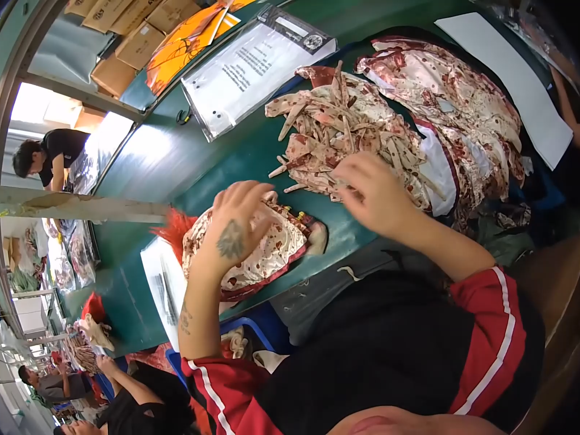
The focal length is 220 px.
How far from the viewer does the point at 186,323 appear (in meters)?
0.31

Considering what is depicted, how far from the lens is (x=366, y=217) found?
293 millimetres

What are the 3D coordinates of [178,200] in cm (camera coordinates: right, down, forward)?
(-30.2, -4.9, 55.6)

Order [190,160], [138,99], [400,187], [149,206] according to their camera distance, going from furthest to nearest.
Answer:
1. [138,99]
2. [190,160]
3. [149,206]
4. [400,187]

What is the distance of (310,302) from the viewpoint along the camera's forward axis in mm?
506

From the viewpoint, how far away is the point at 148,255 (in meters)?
0.56

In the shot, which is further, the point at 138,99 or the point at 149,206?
the point at 138,99

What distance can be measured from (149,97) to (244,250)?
754 millimetres

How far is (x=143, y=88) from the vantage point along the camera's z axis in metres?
0.66

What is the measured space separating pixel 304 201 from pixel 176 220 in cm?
28.5

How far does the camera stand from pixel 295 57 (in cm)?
45.0

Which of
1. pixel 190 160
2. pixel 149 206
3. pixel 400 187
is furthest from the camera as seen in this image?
pixel 190 160

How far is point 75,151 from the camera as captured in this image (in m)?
0.83

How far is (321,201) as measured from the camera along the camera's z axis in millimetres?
458

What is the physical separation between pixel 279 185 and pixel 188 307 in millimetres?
304

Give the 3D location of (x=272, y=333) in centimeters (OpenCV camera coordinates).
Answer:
(-4.5, 33.2, 57.6)

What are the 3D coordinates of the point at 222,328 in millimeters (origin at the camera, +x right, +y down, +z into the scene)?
(-201, 339, 599)

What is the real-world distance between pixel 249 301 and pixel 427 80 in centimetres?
62.8

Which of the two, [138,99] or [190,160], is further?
[138,99]

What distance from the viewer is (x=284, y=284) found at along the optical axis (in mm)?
462

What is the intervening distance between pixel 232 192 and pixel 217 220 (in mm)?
48

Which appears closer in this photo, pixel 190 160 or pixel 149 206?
pixel 149 206

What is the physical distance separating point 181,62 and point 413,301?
979 millimetres
